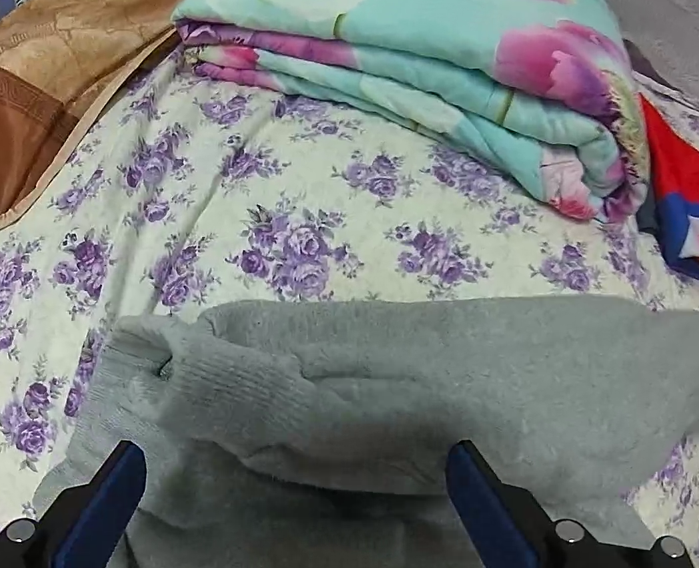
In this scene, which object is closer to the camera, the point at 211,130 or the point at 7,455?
the point at 7,455

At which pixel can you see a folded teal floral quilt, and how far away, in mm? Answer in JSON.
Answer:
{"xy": [405, 40], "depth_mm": 272}

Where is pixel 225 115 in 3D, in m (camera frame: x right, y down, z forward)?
(-0.096, -0.141, 0.308)

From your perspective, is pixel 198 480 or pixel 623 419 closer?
pixel 198 480

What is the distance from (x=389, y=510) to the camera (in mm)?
156

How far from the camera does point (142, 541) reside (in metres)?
0.131

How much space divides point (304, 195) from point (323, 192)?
0.044ft

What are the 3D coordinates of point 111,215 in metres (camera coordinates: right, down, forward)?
(-0.154, -0.050, 0.235)

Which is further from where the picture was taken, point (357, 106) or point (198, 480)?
point (357, 106)

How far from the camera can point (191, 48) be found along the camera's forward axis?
0.337 metres

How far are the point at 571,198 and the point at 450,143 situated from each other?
10.7 centimetres

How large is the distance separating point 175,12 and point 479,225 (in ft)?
1.099

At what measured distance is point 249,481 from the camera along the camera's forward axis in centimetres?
15.0

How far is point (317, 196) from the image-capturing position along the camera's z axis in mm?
273

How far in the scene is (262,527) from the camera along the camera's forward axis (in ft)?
0.471

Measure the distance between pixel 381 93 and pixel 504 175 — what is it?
11.8 cm

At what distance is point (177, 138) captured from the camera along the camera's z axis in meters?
0.283

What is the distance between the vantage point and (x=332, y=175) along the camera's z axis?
0.933 feet

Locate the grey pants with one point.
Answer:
[365, 407]
